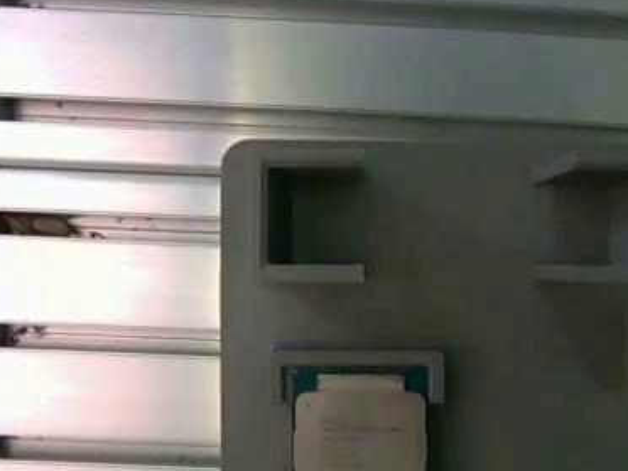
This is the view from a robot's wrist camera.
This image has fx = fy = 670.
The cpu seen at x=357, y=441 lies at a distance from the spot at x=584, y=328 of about 8.9 centimeters.
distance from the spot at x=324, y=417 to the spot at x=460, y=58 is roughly 13.3 centimeters
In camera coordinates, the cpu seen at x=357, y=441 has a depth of 21.3 centimeters.
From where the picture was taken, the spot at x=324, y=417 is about 21.4 centimeters away.
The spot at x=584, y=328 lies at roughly 22.7 centimeters from the camera.
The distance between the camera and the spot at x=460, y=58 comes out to 23.7 centimeters.
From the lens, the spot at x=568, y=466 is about 22.6 centimeters away.
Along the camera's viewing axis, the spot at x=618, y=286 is 22.7 centimeters out.
